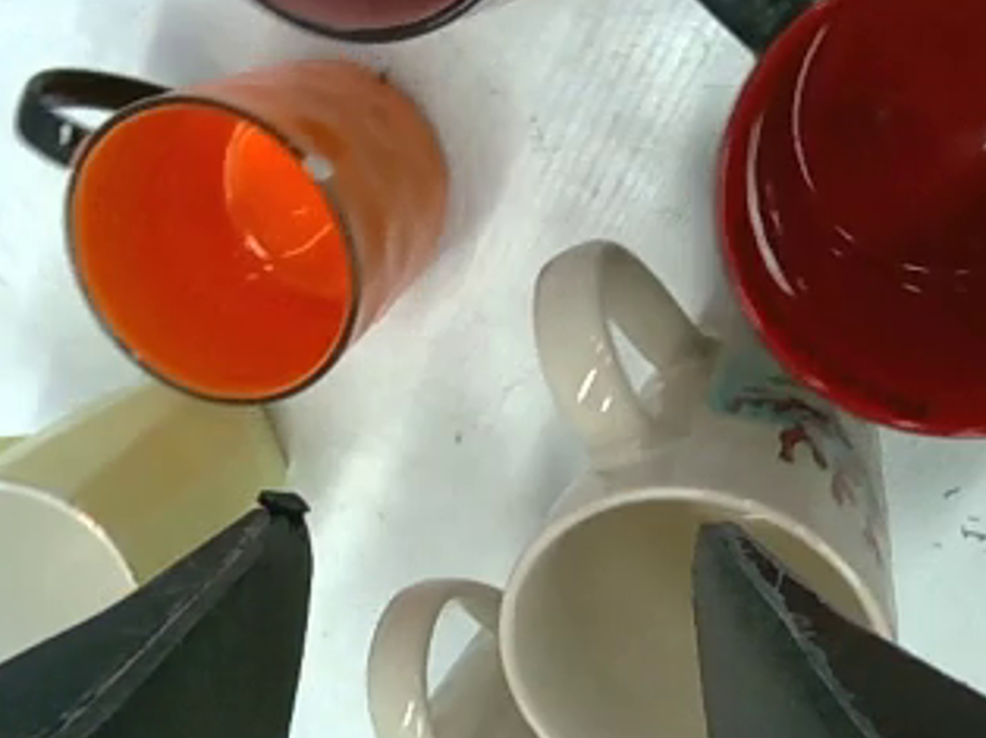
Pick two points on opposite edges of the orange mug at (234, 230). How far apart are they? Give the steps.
Physical span: about 9.0 cm
Edge pixels: (229, 76), (240, 400)
Span in the image = sqrt((240 - 229)^2 + (400 - 76)^2) = 324 px
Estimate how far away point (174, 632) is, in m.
0.103
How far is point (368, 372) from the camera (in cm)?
43.6
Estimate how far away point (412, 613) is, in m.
0.344
